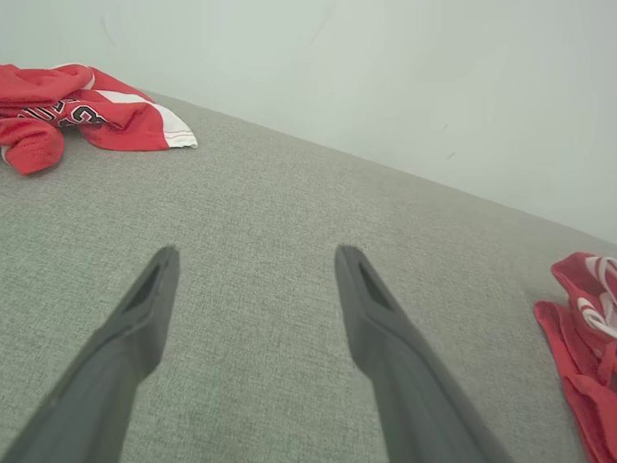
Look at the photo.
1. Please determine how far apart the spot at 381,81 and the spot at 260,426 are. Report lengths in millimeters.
556 mm
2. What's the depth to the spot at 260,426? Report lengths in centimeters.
17.4 cm
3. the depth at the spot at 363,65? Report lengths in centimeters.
60.2 cm
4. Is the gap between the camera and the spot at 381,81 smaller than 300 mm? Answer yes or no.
No
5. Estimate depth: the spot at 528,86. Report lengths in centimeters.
61.6 cm
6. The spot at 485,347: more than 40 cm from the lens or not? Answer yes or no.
No
